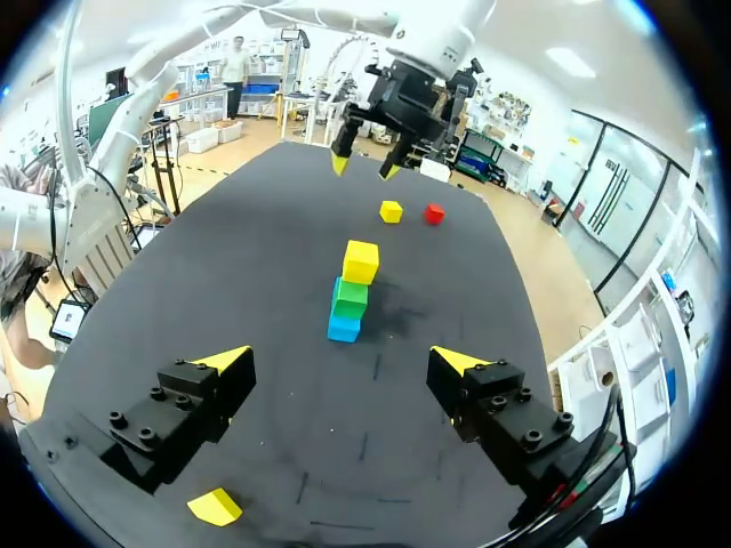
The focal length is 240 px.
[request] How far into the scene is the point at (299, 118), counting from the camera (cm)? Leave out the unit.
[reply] 323.2
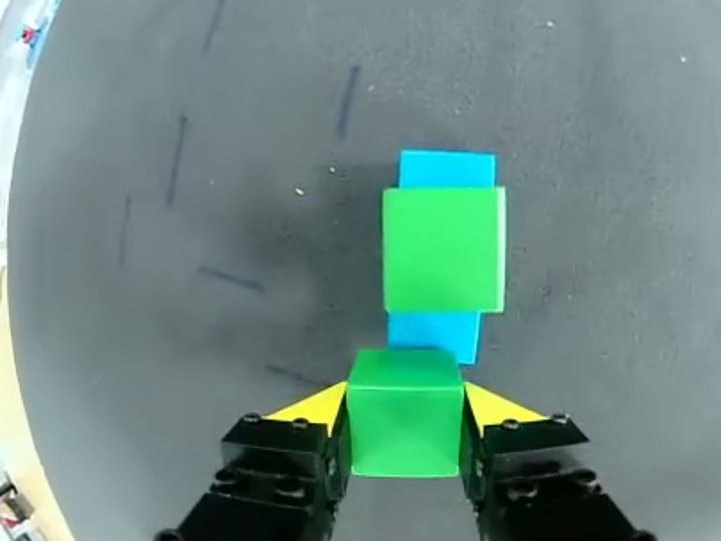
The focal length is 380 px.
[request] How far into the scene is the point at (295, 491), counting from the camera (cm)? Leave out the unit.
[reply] 6.8
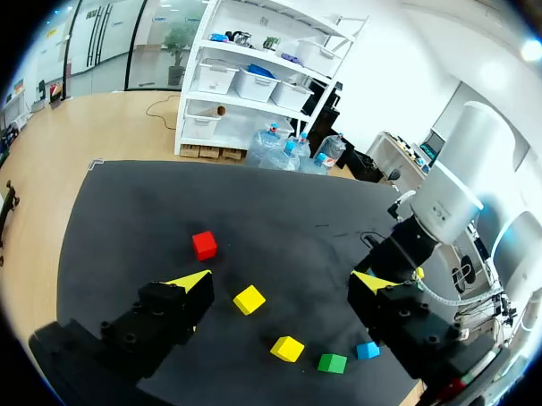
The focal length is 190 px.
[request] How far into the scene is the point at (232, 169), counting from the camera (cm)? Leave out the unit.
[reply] 43.5
